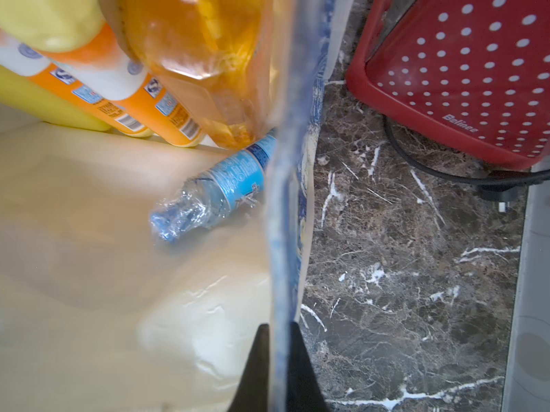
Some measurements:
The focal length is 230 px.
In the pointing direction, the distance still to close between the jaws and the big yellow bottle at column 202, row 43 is 3.1 in.
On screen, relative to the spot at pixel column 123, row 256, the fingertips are lower.
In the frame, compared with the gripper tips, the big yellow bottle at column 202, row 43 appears higher.
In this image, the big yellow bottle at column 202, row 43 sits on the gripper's left.
